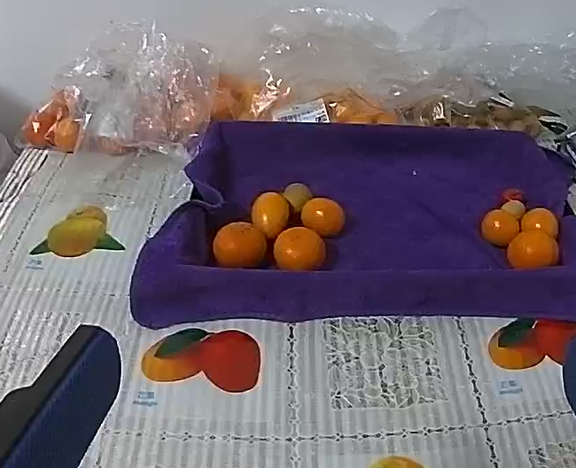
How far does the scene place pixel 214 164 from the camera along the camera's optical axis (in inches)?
19.32

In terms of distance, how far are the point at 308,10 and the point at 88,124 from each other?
0.267 metres

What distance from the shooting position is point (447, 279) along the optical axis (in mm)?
378

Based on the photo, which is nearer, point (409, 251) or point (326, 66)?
point (409, 251)

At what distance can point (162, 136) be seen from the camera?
0.534 metres

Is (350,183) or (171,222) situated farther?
(350,183)

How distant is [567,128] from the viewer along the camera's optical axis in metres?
0.580

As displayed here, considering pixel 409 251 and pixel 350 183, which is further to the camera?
pixel 350 183

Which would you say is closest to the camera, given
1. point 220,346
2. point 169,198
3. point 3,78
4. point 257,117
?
point 220,346

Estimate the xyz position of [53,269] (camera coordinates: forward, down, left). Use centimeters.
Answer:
(43.3, 3.4, 19.9)

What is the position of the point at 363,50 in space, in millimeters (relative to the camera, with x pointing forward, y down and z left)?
(564, -199, -81)

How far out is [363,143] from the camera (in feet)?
1.750

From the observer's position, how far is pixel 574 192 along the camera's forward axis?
50.5cm

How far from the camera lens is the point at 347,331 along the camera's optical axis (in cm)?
38.7

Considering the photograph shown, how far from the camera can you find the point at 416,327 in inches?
15.30

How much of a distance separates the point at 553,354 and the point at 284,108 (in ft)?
1.181

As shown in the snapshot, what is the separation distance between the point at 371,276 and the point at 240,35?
344 millimetres

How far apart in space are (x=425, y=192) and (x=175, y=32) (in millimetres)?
353

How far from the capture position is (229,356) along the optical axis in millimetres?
372

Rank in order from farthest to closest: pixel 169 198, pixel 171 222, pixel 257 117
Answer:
pixel 257 117 > pixel 169 198 > pixel 171 222

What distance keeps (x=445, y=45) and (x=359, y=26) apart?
0.318ft

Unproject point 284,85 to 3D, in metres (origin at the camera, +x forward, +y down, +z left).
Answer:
(0.560, -0.156, 0.005)

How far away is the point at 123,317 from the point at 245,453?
5.71 inches
